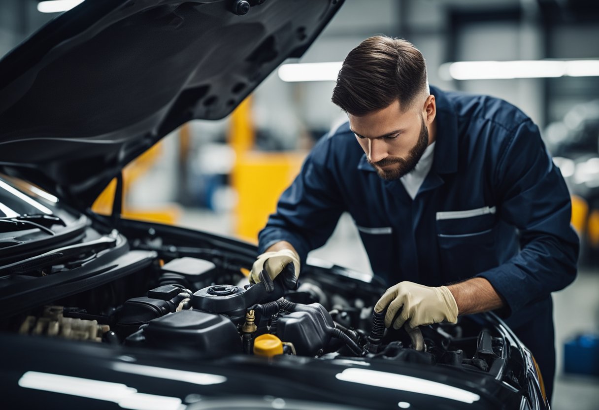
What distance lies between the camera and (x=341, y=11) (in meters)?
11.2

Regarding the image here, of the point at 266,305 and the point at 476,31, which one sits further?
the point at 476,31

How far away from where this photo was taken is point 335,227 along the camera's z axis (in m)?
2.11

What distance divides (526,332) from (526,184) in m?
0.57

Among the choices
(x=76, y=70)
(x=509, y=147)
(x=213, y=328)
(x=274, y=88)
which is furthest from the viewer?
(x=274, y=88)

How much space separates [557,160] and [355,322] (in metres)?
5.71

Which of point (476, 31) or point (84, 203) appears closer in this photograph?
point (84, 203)

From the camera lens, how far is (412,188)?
180 cm

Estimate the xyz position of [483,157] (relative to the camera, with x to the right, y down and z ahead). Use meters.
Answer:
(0.59, -0.15, 1.70)

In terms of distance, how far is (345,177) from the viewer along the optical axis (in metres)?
1.91

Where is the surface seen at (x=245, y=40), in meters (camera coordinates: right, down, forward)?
(-0.18, -0.55, 1.75)

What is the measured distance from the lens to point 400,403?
0.90 metres

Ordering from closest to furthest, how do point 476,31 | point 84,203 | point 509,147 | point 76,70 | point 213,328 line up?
point 213,328
point 76,70
point 509,147
point 84,203
point 476,31

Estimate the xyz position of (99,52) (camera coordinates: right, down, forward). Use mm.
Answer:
(-508, -387, 1341)

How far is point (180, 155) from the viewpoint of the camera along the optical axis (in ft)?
38.3

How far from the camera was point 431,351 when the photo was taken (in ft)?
4.52

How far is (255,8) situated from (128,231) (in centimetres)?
103

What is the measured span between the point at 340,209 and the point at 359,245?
5508 mm

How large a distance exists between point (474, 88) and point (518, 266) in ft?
33.7

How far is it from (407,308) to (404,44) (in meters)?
0.79

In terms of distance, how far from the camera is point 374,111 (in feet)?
4.93

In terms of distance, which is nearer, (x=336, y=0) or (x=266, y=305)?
(x=266, y=305)

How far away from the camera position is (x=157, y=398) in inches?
34.6
